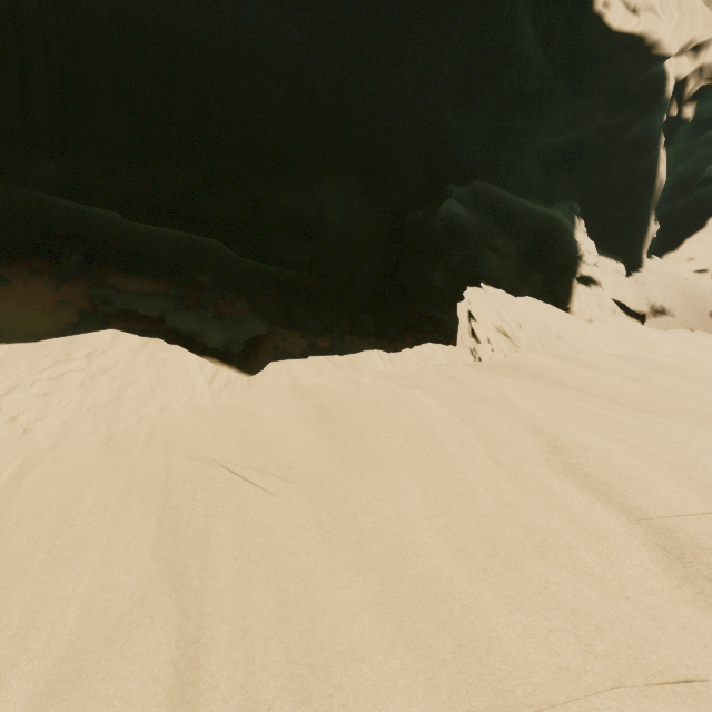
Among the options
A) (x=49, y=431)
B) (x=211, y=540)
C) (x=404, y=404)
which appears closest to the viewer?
(x=211, y=540)

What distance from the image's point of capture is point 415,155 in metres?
23.5

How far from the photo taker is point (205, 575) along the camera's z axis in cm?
302

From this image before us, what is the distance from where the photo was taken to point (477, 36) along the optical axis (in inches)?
838

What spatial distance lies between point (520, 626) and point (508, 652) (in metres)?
0.16

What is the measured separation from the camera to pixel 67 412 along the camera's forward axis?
25.5 ft

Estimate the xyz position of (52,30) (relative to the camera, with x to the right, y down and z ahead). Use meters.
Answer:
(-12.00, -12.88, 14.09)

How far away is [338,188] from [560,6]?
739 inches

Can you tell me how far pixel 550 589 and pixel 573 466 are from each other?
1.19 meters

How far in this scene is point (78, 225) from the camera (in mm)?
19469

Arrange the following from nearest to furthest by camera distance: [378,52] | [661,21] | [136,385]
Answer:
[136,385] < [378,52] < [661,21]

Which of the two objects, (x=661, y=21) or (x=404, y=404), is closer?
(x=404, y=404)

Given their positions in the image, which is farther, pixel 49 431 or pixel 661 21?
pixel 661 21

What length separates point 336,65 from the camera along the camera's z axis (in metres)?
19.4

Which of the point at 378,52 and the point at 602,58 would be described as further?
the point at 602,58

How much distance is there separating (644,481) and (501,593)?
5.07ft

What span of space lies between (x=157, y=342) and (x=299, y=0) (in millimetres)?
18639

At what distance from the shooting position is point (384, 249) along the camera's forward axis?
26.2 metres

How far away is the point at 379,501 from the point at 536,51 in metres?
30.2

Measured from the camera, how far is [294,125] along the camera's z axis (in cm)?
1947

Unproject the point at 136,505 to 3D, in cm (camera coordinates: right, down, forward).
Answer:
(-242, 165, 392)

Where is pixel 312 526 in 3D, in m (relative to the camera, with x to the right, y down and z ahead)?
(-0.40, 1.56, 3.25)

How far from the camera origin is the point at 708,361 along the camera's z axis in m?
4.91
